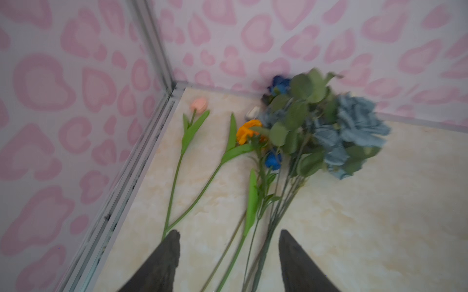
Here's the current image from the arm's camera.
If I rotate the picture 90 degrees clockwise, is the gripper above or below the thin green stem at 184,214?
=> Below.
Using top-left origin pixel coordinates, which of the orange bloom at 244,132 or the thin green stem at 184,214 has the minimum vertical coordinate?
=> The orange bloom.
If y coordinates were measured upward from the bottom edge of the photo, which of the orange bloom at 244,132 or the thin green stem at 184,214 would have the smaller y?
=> The thin green stem.
